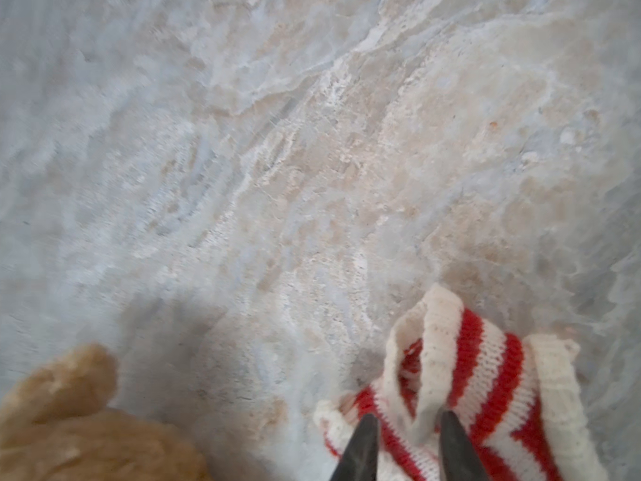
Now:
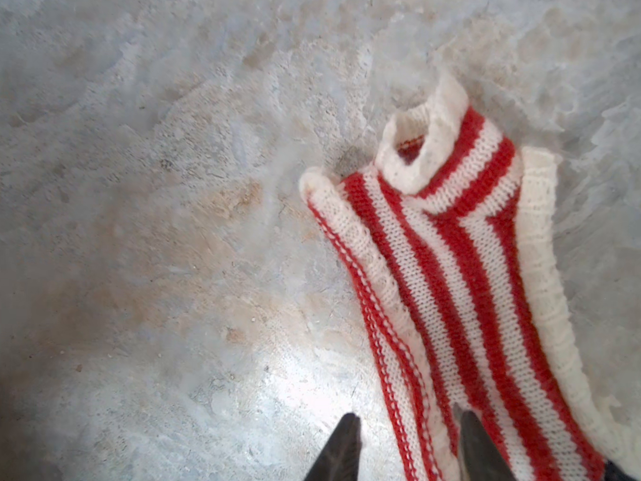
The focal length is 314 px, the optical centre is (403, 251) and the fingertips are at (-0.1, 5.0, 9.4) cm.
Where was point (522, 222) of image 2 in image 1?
[553, 437]
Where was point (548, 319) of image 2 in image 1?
out of view
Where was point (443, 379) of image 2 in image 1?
out of view
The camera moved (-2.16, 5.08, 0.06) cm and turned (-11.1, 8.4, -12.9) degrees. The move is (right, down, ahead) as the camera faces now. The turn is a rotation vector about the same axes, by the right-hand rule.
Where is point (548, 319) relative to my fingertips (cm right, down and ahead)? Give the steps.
Match in image 1: out of view, so can't triangulate
Estimated depth ≈ 11.4 cm
Right of the camera ≈ 5.3 cm
Down from the camera ≈ 2.3 cm
Offset = (right, down, depth) − fingertips = (5.3, 2.3, 11.4) − (-0.1, 5.0, 9.4) = (5.4, -2.7, 2.0) cm
Between the fingers? no
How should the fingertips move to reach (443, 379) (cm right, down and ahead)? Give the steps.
Match in image 1: out of view, so can't triangulate
Estimated depth ≈ 13.3 cm
Right of the camera ≈ 1.7 cm
Down from the camera ≈ 5.0 cm
Offset = (right, down, depth) − fingertips = (1.7, 5.0, 13.3) − (-0.1, 5.0, 9.4) = (1.8, 0.0, 3.9) cm
Between the fingers? no
